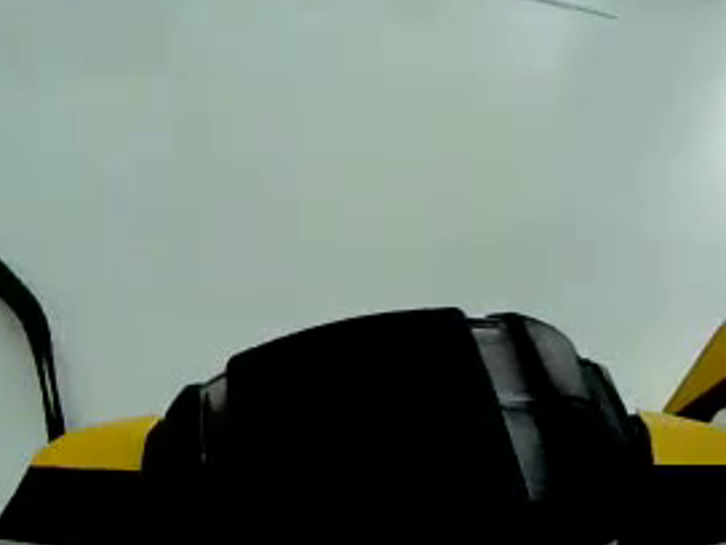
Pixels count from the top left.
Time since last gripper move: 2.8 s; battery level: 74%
> how far away is the spot at <423, 172> from the camera in this shot
Answer in a sentence.
The spot at <423, 172> appears at a camera distance of 24.9 centimetres.
> Hey, which is nearer the camera, the spot at <468, 17> or the spot at <572, 247>? Answer in a sentence.
Out of the spot at <468, 17> and the spot at <572, 247>, closest to the camera is the spot at <572, 247>.
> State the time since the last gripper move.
2.8 s
> Of the spot at <108, 174> and the spot located at <388, 487>, which is a longer way from the camera? Answer in a sentence.
Measured from the camera, the farther of the spot at <108, 174> and the spot located at <388, 487> is the spot at <108, 174>.
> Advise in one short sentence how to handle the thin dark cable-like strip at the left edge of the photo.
Move slowly around it and avoid snagging or pulling it.
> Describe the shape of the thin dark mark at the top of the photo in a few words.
A thin, nearly straight line
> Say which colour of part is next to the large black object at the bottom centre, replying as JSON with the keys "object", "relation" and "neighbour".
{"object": "large black object", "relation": "next to", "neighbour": "yellow part"}
> How much depth separates the spot at <524, 439> from the spot at <217, 14>? Answer in a sentence.
From the viewpoint, the spot at <217, 14> is farther than the spot at <524, 439> by approximately 23.2 centimetres.
